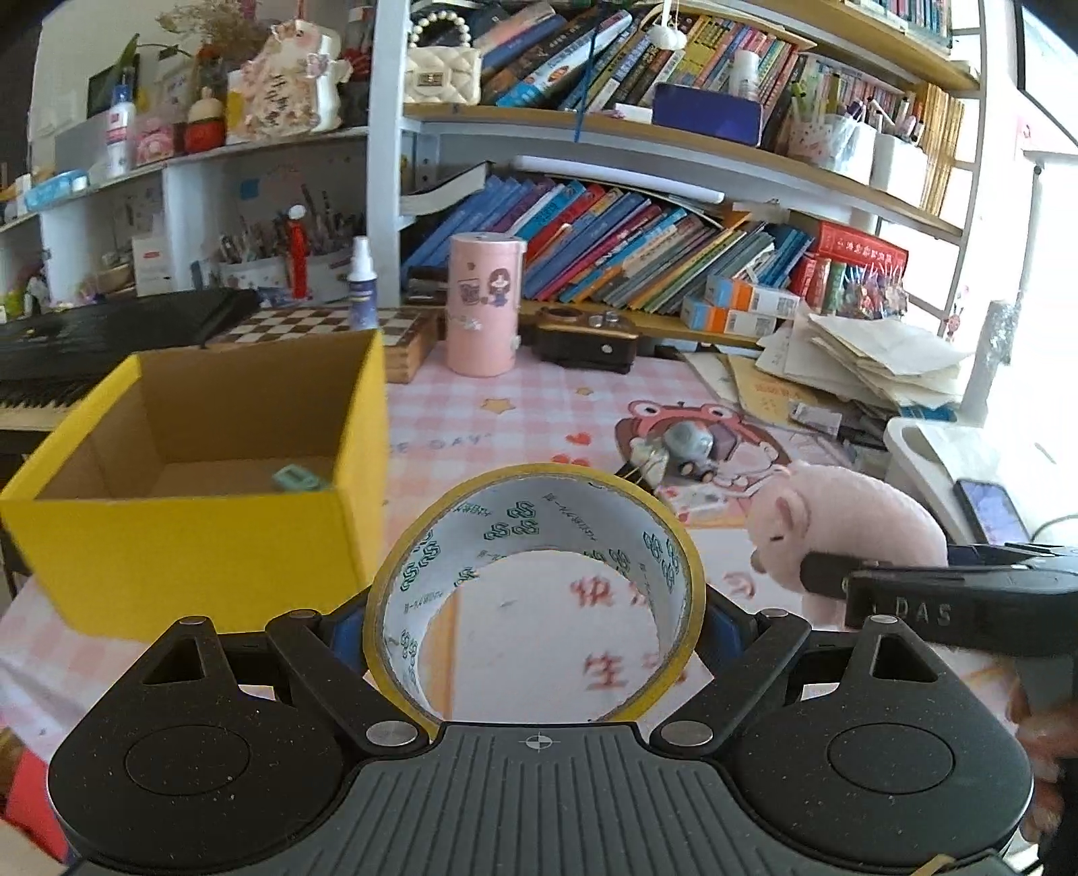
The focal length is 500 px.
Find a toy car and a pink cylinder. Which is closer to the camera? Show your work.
Toy car: at (688, 445), depth ~ 41.4 cm
Pink cylinder: at (486, 314), depth ~ 53.7 cm
Comparison: 41.4 < 53.7
Answer: toy car
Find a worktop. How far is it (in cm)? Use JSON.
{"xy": [513, 418], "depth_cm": 50.3}
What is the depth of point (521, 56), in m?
0.516
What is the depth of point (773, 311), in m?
0.683
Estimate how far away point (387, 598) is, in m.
0.115
